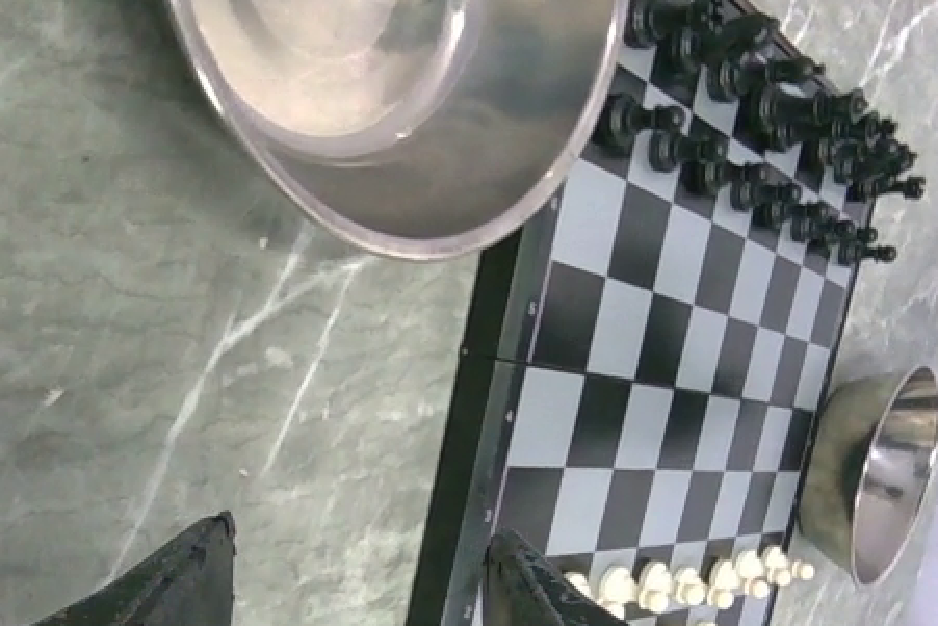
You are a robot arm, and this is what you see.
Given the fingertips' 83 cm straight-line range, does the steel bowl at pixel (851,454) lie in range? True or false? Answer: True.
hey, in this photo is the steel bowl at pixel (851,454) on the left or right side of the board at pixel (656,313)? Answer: Right.
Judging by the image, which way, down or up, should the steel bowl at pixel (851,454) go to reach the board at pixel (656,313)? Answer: Up.
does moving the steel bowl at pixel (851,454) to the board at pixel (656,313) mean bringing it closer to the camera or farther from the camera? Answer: Closer.
